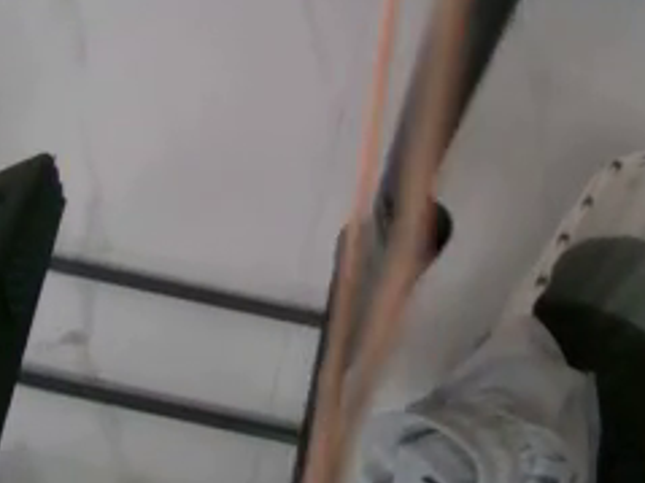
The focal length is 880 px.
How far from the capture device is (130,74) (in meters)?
1.17

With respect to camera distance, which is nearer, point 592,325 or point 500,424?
point 500,424

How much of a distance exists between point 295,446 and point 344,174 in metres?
0.35

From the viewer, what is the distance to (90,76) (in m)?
1.17

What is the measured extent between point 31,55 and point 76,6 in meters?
0.09

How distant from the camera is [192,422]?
42.16 inches

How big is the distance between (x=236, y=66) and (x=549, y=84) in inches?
16.78

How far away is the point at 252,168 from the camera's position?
1.15 metres

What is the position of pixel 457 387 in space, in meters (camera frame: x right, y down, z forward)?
(0.096, 0.103, 0.632)

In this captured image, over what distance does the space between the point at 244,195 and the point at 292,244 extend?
9.0cm

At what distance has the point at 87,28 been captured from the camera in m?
1.19

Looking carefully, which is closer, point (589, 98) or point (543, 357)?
point (543, 357)

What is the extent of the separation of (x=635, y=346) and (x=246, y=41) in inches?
24.84

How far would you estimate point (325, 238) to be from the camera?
1132 millimetres

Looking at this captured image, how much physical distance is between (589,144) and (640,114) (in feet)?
0.28

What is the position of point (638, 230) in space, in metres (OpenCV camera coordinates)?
(0.294, -0.010, 0.818)

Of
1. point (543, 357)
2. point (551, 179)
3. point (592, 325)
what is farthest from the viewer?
point (551, 179)

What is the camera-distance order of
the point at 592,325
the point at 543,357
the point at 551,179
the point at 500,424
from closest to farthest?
the point at 500,424, the point at 543,357, the point at 592,325, the point at 551,179

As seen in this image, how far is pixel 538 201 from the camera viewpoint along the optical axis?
115.4 centimetres

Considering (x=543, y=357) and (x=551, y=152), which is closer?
(x=543, y=357)

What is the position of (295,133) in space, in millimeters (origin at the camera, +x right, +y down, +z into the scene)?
(-36, -144, 1164)

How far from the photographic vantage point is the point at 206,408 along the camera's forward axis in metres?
1.07

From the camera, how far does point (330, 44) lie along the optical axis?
1.19 meters
